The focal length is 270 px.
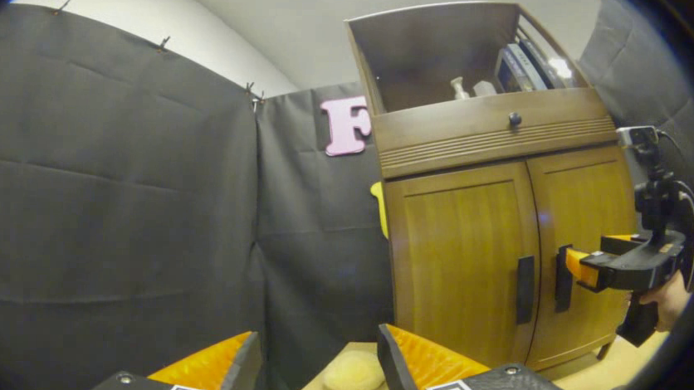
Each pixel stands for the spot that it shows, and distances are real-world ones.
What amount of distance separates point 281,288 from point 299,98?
120.3 centimetres

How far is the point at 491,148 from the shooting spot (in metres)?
0.496

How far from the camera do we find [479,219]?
490mm

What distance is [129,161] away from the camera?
668 mm

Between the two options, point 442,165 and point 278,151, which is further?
point 278,151

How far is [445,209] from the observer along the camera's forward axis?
514mm

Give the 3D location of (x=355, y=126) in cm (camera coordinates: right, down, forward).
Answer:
(5.0, -39.7, 131.9)

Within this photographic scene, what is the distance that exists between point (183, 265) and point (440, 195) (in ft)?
2.839

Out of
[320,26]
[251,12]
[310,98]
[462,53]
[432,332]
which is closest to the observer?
[432,332]

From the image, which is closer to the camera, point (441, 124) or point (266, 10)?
point (441, 124)

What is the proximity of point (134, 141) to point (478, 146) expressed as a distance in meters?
1.042

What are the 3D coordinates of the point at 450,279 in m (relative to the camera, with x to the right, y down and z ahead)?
(0.215, 0.191, 0.489)

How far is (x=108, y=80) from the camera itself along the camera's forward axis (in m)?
0.576

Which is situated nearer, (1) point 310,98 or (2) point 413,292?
(2) point 413,292

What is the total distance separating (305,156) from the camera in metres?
1.345

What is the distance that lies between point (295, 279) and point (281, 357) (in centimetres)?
51.5

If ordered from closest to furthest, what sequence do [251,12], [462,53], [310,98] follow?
[462,53] < [310,98] < [251,12]

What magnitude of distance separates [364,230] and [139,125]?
1077 mm

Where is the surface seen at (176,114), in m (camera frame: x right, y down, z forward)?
(-0.712, -0.397, 0.912)

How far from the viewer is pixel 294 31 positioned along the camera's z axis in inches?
93.42

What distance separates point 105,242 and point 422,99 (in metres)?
1.296

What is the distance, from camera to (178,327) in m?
0.672

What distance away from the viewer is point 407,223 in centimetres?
53.4
